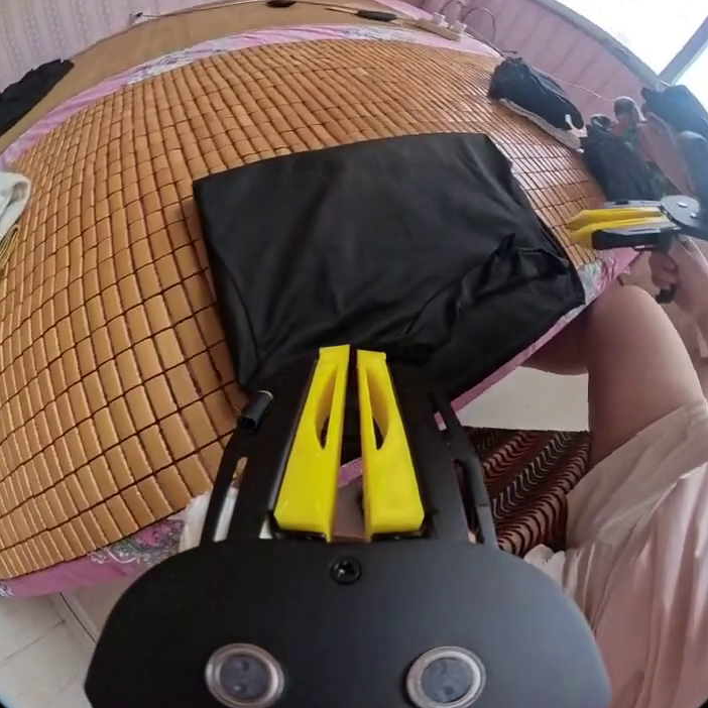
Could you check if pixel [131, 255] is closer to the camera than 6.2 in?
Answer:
no
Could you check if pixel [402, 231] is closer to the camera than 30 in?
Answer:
yes
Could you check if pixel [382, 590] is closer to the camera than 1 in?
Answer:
no
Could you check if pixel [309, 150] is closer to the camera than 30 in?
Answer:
yes
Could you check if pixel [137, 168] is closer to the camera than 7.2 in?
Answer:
no
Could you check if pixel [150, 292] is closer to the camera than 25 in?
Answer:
yes
